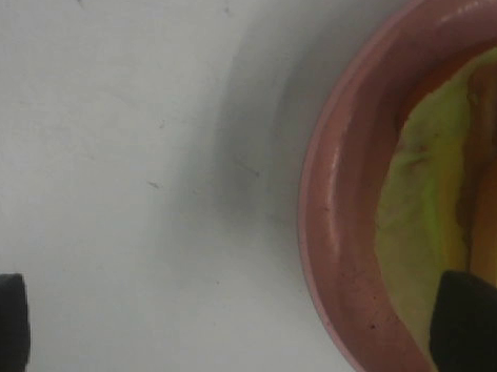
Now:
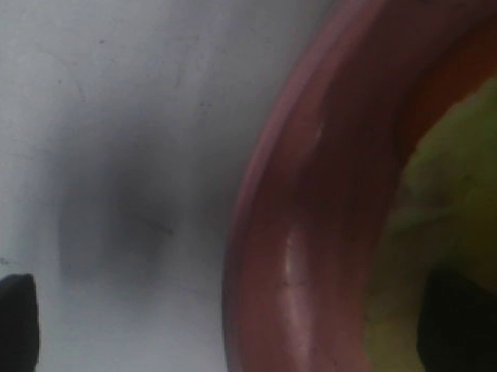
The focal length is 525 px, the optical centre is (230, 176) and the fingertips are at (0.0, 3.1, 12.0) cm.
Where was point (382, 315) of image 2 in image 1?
[387, 224]
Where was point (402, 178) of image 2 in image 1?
[400, 134]
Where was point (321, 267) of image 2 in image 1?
[348, 195]
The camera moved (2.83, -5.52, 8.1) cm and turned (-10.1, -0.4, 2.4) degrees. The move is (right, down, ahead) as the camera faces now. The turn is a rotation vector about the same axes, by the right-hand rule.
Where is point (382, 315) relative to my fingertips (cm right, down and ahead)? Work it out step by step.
Same point in image 1: (387, 224)
Lens distortion: small
With the camera's turn undone = (387, 224) rotated by (10.1, 0.4, -2.4) degrees = (391, 125)
Shift in y = 125 - 315 = -190 px
Pixels from centre = 125 - 176 = -51 px
Depth = (focal length * move down - pixels from centre * move ahead) / shift = (525 * (-5.52) - (-51) * 8.1) / (-190) = (-2898 - (-413.1)) / (-190) = -2484.9 / (-190) = 13.1 cm
Right of the camera = (x - centre x) * depth / focal length = (382 - 230) * 13.1 / 525 = 3.8 cm
Down from the camera = (y - centre y) * depth / focal length = (315 - 176) * 13.1 / 525 = 3.5 cm
Offset = (right, down, depth) - fingertips = (3.8, 3.5, 13.1) - (0.0, 3.1, 12.0) = (3.8, 0.4, 1.1) cm
Between the fingers? maybe
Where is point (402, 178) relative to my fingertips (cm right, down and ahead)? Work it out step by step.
Same point in image 1: (400, 134)
Lens distortion: small
With the camera's turn undone = (400, 134) rotated by (10.1, 0.4, -2.4) degrees = (406, 31)
Shift in y = 31 - 178 = -147 px
Pixels from centre = 31 - 176 = -145 px
Depth = (focal length * move down - pixels from centre * move ahead) / shift = (525 * (-5.52) - (-145) * 8.1) / (-147) = (-2898 - (-1174.5)) / (-147) = -1723.5 / (-147) = 11.7 cm
Right of the camera = (x - centre x) * depth / focal length = (402 - 230) * 11.7 / 525 = 3.8 cm
Down from the camera = (y - centre y) * depth / focal length = (178 - 176) * 11.7 / 525 = 0.0 cm
Offset = (right, down, depth) - fingertips = (3.8, 0.0, 11.7) - (0.0, 3.1, 12.0) = (3.8, -3.1, -0.3) cm
Between the fingers? no
